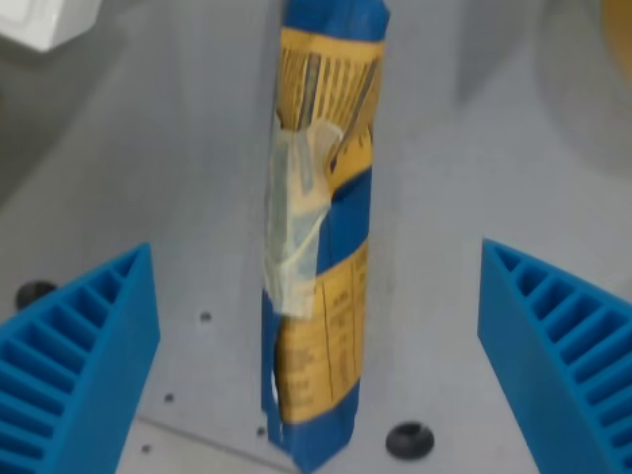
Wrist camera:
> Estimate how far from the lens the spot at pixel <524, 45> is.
roughly 244 mm
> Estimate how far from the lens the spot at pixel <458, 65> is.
roughly 246 mm
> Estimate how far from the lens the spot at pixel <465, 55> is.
roughly 245 mm
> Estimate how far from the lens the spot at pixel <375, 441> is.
roughly 302 mm
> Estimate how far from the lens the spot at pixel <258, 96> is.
roughly 250 mm
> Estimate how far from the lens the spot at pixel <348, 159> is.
roughly 243 mm
